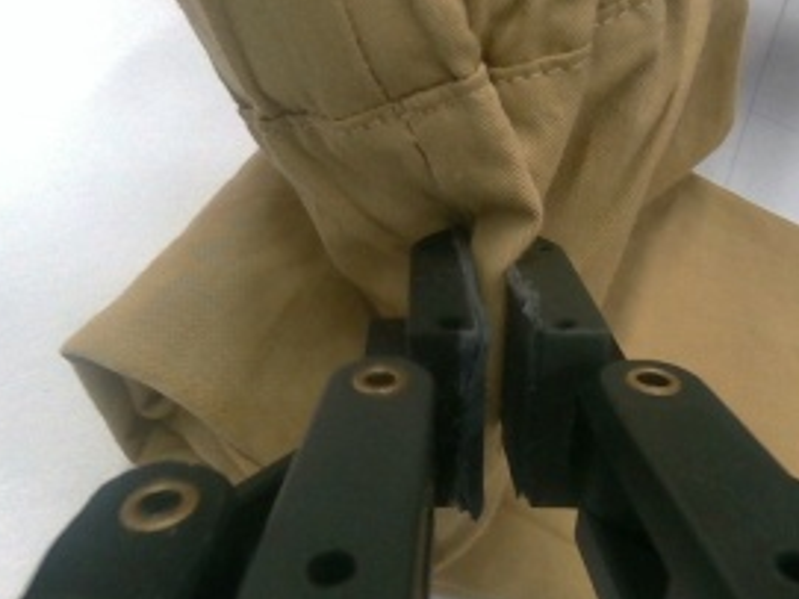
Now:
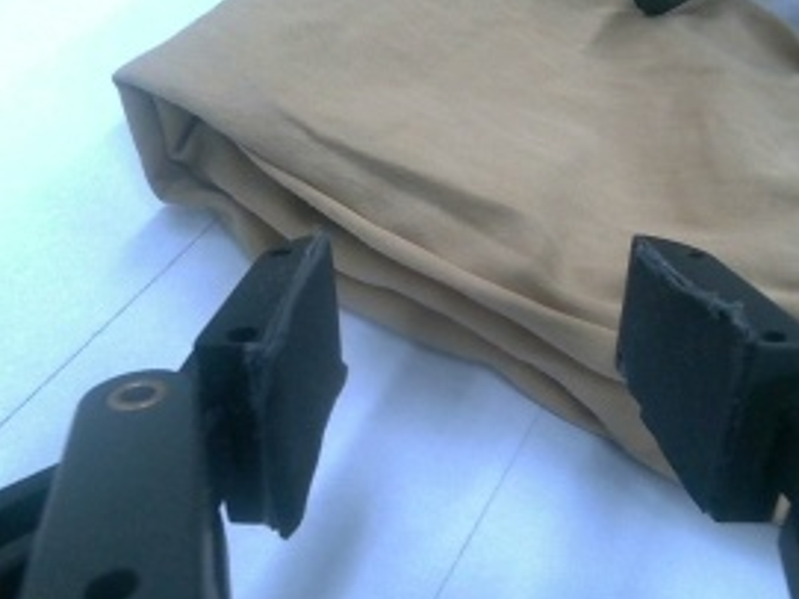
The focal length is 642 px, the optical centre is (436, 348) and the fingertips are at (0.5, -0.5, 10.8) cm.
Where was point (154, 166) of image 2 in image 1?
[124, 427]
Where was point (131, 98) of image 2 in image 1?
[87, 371]
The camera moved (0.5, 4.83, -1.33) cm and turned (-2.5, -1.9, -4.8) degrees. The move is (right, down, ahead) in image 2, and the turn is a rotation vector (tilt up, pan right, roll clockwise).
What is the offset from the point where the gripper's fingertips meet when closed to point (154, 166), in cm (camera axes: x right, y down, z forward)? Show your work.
Match in image 1: (124, 427)
Lens distortion: small
With the camera's turn undone = (124, 427) rotated by (2.5, 1.9, 4.8) degrees = (147, 373)
Disparity in y = 373 - 166 = 207 px
Pixels from centre = 373 - 348 = 25 px
Depth = (focal length * move down - pixels from centre * move ahead) / disparity = (642 * 4.83 - 25 * (-1.33)) / 207 = (3100.86 - (-33.25)) / 207 = 3134.11 / 207 = 15.1 cm
Right of the camera = (x - centre x) * depth / focal length = (154 - 436) * 15.1 / 642 = -6.6 cm
Down from the camera = (y - centre y) * depth / focal length = (166 - 348) * 15.1 / 642 = -4.3 cm
Offset = (right, down, depth) - fingertips = (-6.6, -4.3, 15.1) - (0.5, -0.5, 10.8) = (-7.1, -3.8, 4.3) cm
Between the fingers? no
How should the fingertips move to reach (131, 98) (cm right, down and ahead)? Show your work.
Match in image 1: (87, 371)
Lens distortion: small
With the camera's turn undone = (87, 371) rotated by (2.5, 1.9, 4.8) degrees = (114, 315)
Disparity in y = 315 - 98 = 217 px
Pixels from centre = 315 - 348 = -33 px
Depth = (focal length * move down - pixels from centre * move ahead) / disparity = (642 * 4.83 - (-33) * (-1.33)) / 217 = (3100.86 - 43.89) / 217 = 3056.97 / 217 = 14.1 cm
Right of the camera = (x - centre x) * depth / focal length = (131 - 436) * 14.1 / 642 = -6.7 cm
Down from the camera = (y - centre y) * depth / focal length = (98 - 348) * 14.1 / 642 = -5.5 cm
Offset = (right, down, depth) - fingertips = (-6.7, -5.5, 14.1) - (0.5, -0.5, 10.8) = (-7.2, -5.0, 3.3) cm
Between the fingers? no
